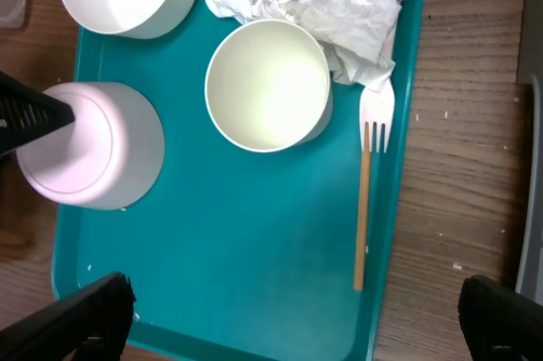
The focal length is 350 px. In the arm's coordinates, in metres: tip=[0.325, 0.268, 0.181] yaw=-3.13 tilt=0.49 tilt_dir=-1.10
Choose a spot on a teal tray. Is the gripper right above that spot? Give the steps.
Teal tray: at (229, 246)
Going straight down, the gripper lands at: (351, 210)
Error right in the image ≈ -0.102 m
Error up in the image ≈ -0.035 m
Image right, in the arm's axes = (cos(yaw), sin(yaw)) = (cos(-3.13), sin(-3.13)) = (-1.000, -0.012)
Image up, in the arm's axes = (-sin(yaw), cos(yaw)) = (0.012, -1.000)
Move = error right × image right + error up × image up = -0.102 × (-1.000, -0.012) + (-0.035) × (0.012, -1.000) = (0.102, 0.036) m
New position = tip + move = (0.325, 0.268) + (0.102, 0.036) = (0.427, 0.304) m
Distance to move = √(0.102² + 0.036²) = 0.108 m
Lined up (within 0.02 m)? 0.108 ≥ 0.02, so no
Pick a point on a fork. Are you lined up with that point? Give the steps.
Fork: at (376, 108)
Going straight down, the gripper lands at: (351, 210)
Error right in the image ≈ 0.020 m
Error up in the image ≈ 0.077 m
Image right, in the arm's axes = (cos(yaw), sin(yaw)) = (cos(-3.13), sin(-3.13)) = (-1.000, -0.012)
Image up, in the arm's axes = (-sin(yaw), cos(yaw)) = (0.012, -1.000)
Move = error right × image right + error up × image up = 0.020 × (-1.000, -0.012) + 0.077 × (0.012, -1.000) = (-0.019, -0.077) m
New position = tip + move = (0.325, 0.268) + (-0.019, -0.077) = (0.306, 0.191) m
Distance to move = √((-0.019)² + (-0.077)²) = 0.079 m
Lined up (within 0.02 m)? 0.079 ≥ 0.02, so no
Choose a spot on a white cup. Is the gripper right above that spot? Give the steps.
White cup: at (133, 4)
Going straight down, the gripper lands at: (351, 210)
Error right in the image ≈ -0.198 m
Error up in the image ≈ 0.181 m
Image right, in the arm's axes = (cos(yaw), sin(yaw)) = (cos(-3.13), sin(-3.13)) = (-1.000, -0.012)
Image up, in the arm's axes = (-sin(yaw), cos(yaw)) = (0.012, -1.000)
Move = error right × image right + error up × image up = -0.198 × (-1.000, -0.012) + 0.181 × (0.012, -1.000) = (0.200, -0.179) m
New position = tip + move = (0.325, 0.268) + (0.200, -0.179) = (0.525, 0.089) m
Distance to move = √(0.200² + (-0.179)²) = 0.268 m
Lined up (within 0.02 m)? 0.268 ≥ 0.02, so no
